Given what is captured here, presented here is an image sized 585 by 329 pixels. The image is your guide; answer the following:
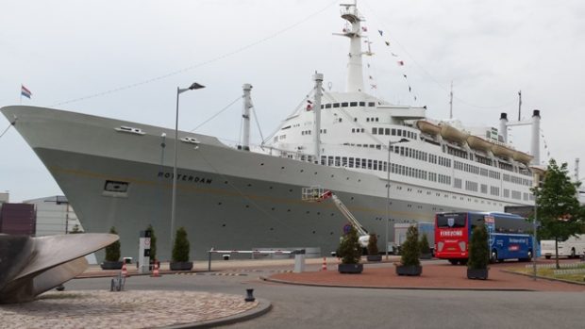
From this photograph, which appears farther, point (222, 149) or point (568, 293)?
point (222, 149)

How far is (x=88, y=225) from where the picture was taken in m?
27.9

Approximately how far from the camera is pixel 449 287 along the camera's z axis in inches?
670

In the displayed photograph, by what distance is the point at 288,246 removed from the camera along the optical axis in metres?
34.4

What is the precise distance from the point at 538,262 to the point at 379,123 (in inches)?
566

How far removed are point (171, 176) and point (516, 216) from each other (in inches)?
771

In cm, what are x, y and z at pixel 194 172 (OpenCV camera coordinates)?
(-476, 41, 2930)

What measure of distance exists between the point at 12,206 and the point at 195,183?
127ft

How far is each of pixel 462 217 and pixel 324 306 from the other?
19778 mm

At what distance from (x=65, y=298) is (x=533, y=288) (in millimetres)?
12686

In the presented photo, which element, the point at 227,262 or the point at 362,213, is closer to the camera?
the point at 227,262

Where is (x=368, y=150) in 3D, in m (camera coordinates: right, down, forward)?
(5.19, -0.97, 41.00)

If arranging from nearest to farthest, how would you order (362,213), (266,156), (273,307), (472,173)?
1. (273,307)
2. (266,156)
3. (362,213)
4. (472,173)

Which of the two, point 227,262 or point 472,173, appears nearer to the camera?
point 227,262

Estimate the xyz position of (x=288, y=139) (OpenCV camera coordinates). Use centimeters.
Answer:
(-31, -188, 4434)

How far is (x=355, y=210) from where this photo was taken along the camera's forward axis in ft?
127

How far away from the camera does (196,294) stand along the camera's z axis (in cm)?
1291

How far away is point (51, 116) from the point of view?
25953 mm

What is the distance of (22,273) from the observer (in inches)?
400

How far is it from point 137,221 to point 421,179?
2322 cm

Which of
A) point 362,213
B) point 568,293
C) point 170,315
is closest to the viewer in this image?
point 170,315

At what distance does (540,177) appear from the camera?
6388cm

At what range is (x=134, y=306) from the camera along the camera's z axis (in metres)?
10.5
